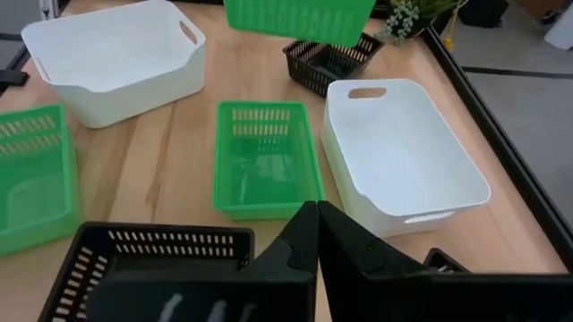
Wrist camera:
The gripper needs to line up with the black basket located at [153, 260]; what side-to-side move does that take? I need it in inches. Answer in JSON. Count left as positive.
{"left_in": 5.6}

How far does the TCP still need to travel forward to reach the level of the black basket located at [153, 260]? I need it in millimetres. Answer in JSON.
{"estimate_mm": 135}

